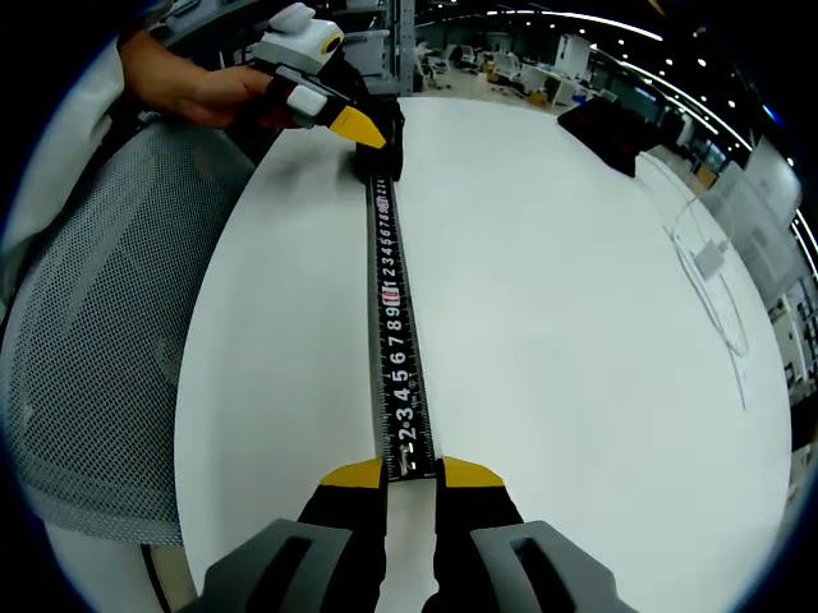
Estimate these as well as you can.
gripper aperture needed for the tape measure at [407, 441]?
A) 2.4 centimeters
B) 3.9 centimeters
C) 6.3 centimeters
A
Give me the range from the camera to the tape measure at [407, 441].
A) 6.0 centimeters
B) 11.3 centimeters
B
